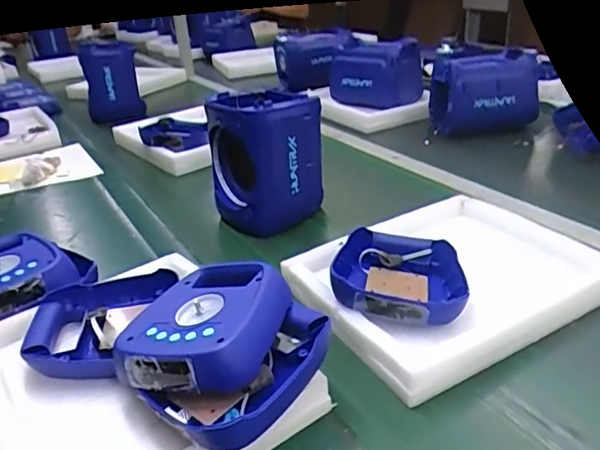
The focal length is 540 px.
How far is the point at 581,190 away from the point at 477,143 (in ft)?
1.02

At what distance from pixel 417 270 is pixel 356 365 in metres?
0.19

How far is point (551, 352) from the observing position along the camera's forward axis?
66.1 cm

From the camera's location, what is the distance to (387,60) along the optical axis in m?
1.51

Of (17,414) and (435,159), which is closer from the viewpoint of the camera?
(17,414)

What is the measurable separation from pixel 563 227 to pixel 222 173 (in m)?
0.60

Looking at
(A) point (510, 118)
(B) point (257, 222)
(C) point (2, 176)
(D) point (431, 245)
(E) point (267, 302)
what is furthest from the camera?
(A) point (510, 118)

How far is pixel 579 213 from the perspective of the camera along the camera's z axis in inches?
48.52

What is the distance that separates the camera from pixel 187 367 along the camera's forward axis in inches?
19.02

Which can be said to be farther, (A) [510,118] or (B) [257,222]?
(A) [510,118]

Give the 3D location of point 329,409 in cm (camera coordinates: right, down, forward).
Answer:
(3.0, 18.7, 55.0)

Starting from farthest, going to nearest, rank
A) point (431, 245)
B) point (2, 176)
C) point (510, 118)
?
point (510, 118), point (2, 176), point (431, 245)

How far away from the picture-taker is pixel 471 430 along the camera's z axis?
21.25 inches

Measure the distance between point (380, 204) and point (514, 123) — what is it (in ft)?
1.31

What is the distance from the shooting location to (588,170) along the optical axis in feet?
3.90

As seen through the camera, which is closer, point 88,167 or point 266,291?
point 266,291

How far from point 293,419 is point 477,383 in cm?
21.6

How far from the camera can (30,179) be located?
1204 mm

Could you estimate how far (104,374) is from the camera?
587 mm

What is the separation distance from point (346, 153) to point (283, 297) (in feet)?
2.51

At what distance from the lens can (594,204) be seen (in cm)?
121.3

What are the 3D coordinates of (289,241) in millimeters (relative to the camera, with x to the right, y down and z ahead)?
(-18, 28, 961)

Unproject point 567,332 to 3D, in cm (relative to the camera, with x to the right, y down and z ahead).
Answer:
(34.3, 13.9, 69.5)
